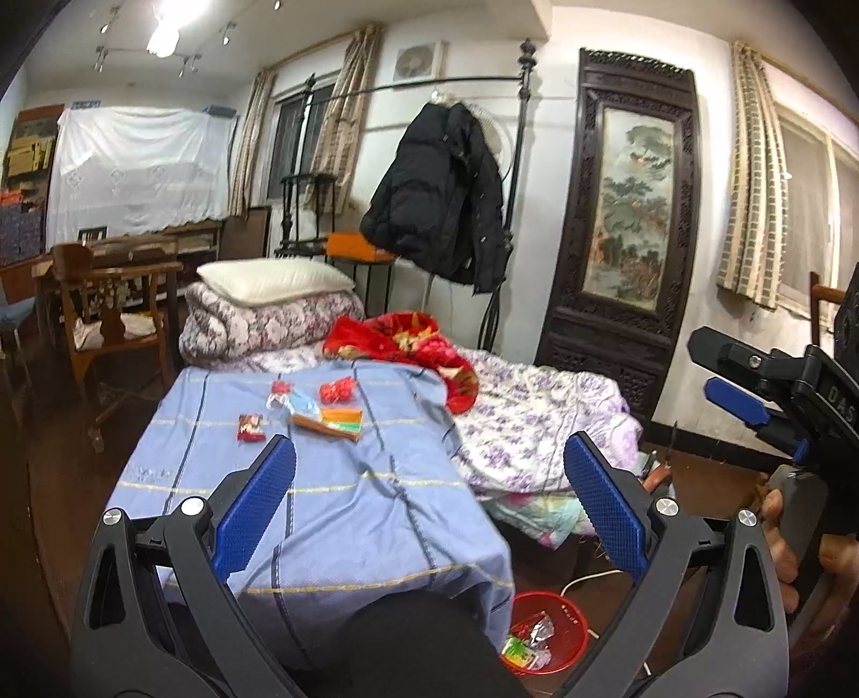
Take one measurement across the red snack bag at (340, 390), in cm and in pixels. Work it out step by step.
Real size ≈ 6.5 cm
Endpoints: (320, 397), (354, 387)
Size in pixels = √((354 - 320)² + (397 - 387)²) = 35 px
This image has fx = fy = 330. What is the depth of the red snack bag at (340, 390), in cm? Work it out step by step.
Depth = focal length · real size / size in pixels = 330 · 6.5 / 35 = 61.3 cm
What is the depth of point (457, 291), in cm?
170.8
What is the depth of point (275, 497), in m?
0.091
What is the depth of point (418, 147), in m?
0.963
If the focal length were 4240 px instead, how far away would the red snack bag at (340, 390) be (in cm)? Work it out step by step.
Depth = focal length · real size / size in pixels = 4240 · 6.5 / 35 = 787.4 cm
